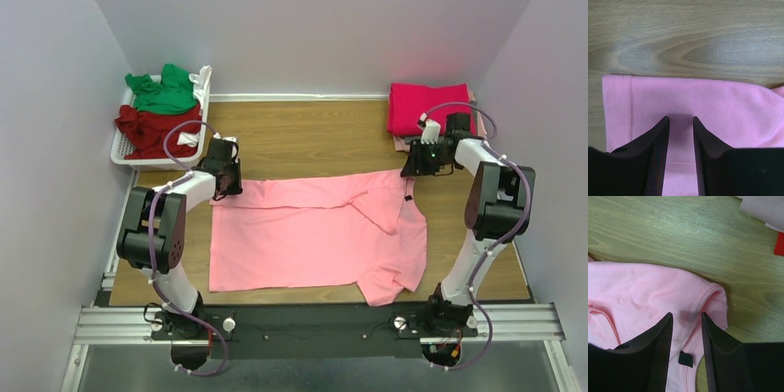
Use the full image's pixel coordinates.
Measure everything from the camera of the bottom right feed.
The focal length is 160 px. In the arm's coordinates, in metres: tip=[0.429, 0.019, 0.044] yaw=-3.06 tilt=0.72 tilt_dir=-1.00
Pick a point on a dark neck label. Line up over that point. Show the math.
Dark neck label: at (685, 360)
Going straight down, the gripper lands at: (693, 309)
Error right in the image ≈ -0.012 m
Error up in the image ≈ -0.066 m
Image right, in the arm's axes = (cos(yaw), sin(yaw)) = (cos(-3.06), sin(-3.06)) = (-0.997, -0.082)
Image up, in the arm's axes = (-sin(yaw), cos(yaw)) = (0.082, -0.997)
Move = error right · image right + error up · image up = -0.012 · (-0.997, -0.082) + (-0.066) · (0.082, -0.997) = (0.007, 0.067) m
Target = tip + move = (0.429, 0.019) + (0.007, 0.067) = (0.436, 0.086) m
Length of the move = √(0.007² + 0.067²) = 0.067 m
Already lined up (within 0.02 m)? 0.067 ≥ 0.02, so no
